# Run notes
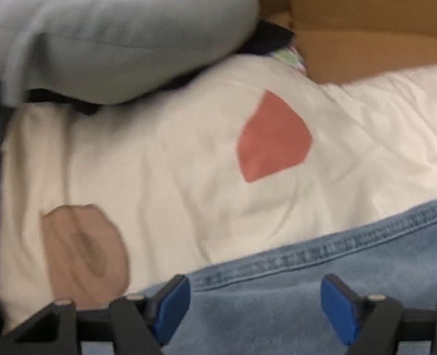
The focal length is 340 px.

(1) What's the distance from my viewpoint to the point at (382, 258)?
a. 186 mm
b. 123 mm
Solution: a
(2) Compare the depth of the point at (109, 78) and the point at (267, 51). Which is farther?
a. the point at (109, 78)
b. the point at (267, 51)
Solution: b
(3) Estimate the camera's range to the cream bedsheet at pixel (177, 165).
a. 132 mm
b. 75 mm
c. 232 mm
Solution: c
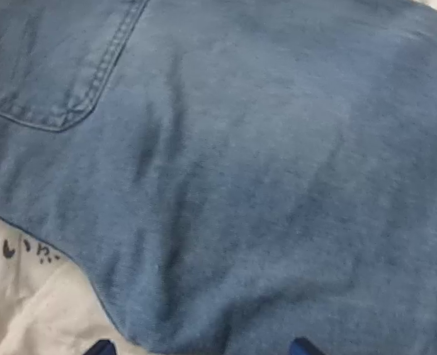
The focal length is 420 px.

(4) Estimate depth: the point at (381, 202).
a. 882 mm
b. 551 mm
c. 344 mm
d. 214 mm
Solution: d
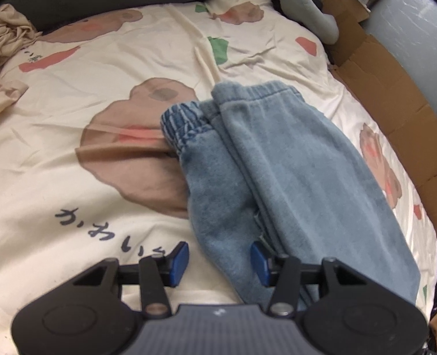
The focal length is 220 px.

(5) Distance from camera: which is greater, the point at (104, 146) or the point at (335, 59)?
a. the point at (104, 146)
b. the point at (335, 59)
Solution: b
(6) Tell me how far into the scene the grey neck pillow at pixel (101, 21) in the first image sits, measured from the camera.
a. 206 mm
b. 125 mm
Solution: a
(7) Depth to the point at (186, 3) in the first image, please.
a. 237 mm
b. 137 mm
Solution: a
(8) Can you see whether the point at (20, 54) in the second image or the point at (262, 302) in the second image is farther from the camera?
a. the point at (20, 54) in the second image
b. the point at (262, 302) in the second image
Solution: a
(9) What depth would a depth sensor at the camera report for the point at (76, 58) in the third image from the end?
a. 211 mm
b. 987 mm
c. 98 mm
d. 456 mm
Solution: a
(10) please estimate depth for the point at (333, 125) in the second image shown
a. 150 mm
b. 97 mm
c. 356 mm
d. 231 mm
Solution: d
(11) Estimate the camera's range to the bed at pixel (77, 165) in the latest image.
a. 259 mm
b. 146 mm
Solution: b
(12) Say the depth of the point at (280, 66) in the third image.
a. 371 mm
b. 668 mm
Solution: a
